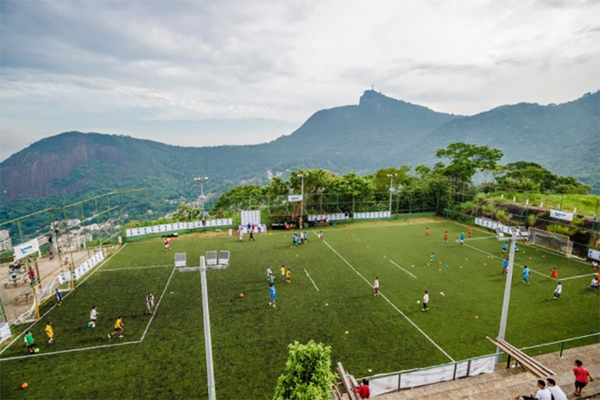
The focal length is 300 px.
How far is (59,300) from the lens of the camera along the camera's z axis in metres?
18.9

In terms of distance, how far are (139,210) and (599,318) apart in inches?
2789

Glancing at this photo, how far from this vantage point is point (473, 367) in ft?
36.2

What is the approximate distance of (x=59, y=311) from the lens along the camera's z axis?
1783cm

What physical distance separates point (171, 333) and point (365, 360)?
969 cm

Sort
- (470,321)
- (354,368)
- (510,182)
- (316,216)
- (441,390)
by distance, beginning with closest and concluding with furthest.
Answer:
(441,390) < (354,368) < (470,321) < (316,216) < (510,182)

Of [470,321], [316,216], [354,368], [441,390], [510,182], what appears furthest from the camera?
[510,182]

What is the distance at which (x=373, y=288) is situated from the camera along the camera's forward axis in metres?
20.2

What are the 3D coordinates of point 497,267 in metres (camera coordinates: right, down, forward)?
(16.04, 5.51, 24.14)

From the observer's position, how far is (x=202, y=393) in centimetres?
1121

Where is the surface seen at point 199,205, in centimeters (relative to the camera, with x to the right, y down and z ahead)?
(-1368, 75, 4062)

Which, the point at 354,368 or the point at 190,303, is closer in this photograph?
the point at 354,368

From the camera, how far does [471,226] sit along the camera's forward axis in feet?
128

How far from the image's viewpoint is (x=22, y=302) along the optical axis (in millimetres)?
18844

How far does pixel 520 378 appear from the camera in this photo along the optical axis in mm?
10461

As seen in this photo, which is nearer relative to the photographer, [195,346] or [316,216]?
[195,346]

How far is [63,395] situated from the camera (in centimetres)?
1123

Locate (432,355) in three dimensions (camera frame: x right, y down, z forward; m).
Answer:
(5.92, 6.95, 13.33)

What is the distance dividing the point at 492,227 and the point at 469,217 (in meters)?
4.33

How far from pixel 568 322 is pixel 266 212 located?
3146 centimetres

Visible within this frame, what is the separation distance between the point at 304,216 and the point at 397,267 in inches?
731

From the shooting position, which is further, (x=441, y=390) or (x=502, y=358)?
(x=502, y=358)

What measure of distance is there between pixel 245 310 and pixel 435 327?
10415 millimetres
